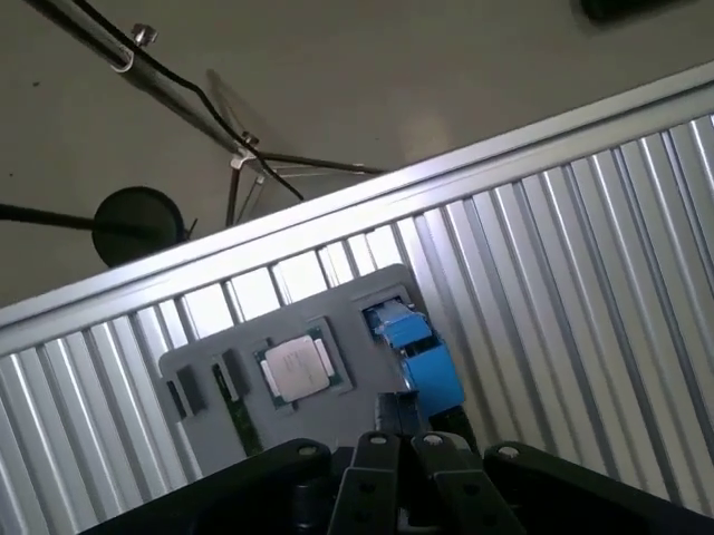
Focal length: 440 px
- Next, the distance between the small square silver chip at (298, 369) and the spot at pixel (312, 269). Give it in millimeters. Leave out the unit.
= 79
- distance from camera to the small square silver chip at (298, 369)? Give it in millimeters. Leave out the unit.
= 328
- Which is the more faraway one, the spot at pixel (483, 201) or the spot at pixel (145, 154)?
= spot at pixel (145, 154)
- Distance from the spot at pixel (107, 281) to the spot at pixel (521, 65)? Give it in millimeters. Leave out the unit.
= 1205
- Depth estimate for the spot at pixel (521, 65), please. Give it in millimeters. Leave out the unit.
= 1189
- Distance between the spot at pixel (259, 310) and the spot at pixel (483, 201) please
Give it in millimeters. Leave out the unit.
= 198
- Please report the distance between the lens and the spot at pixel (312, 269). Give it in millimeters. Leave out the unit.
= 351
